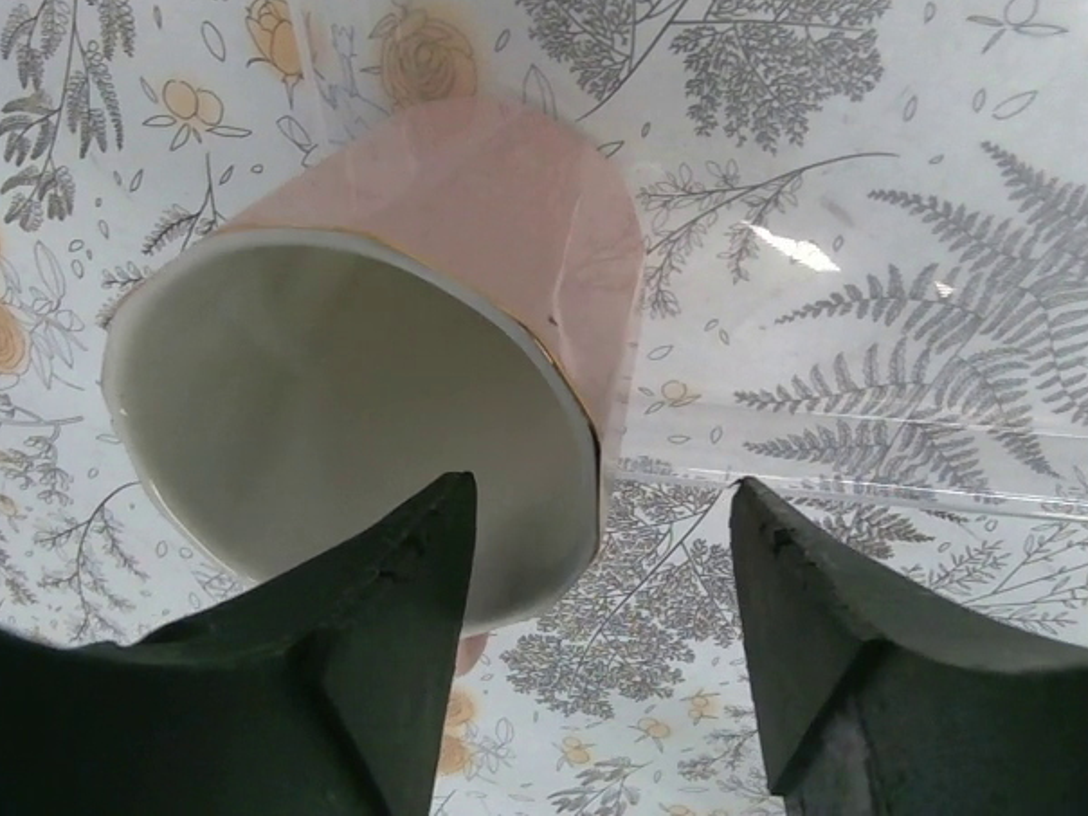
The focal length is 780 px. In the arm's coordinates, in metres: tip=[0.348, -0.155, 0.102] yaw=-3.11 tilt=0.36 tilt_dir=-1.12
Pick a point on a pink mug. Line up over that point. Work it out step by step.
Pink mug: pixel (384, 382)
Spot straight below the gripper: (599, 489)
Offset right in the picture ≈ -0.049 m
Offset up in the picture ≈ 0.009 m
Picture right, in the arm's axes = (cos(yaw), sin(yaw)) = (cos(-3.11), sin(-3.11)) = (-1.000, -0.032)
Picture up, in the arm's axes = (-sin(yaw), cos(yaw)) = (0.032, -1.000)
Move = offset right × picture right + offset up × picture up = -0.049 × (-1.000, -0.032) + 0.009 × (0.032, -1.000) = (0.049, -0.007) m
Target = tip + move = (0.348, -0.155) + (0.049, -0.007) = (0.397, -0.162) m
Length of the move = √(0.049² + (-0.007)²) = 0.049 m
Lined up already (within 0.02 m)? 0.049 ≥ 0.02, so no
